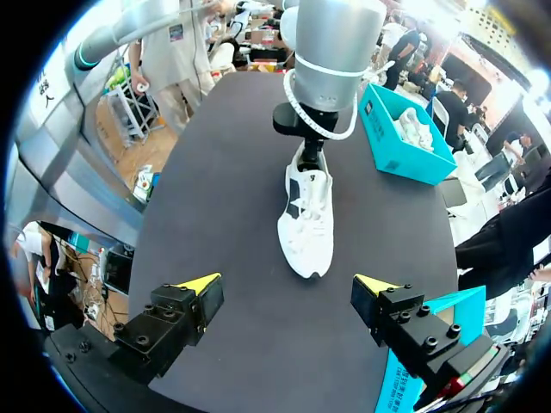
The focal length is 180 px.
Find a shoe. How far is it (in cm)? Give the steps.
Pixel: (305, 224)
Opposite edges: (305, 170), (305, 278)
Apparent span = 278 - 170 = 108 px
Actual span ≈ 20.4 cm
Distance = focal length · actual span / apparent span = 180 · 20.4 / 108 = 34.0 cm
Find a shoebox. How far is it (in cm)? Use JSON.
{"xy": [397, 157], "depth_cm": 44.2}
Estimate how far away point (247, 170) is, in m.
0.452
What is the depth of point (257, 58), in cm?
150.2
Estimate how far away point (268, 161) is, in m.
0.472
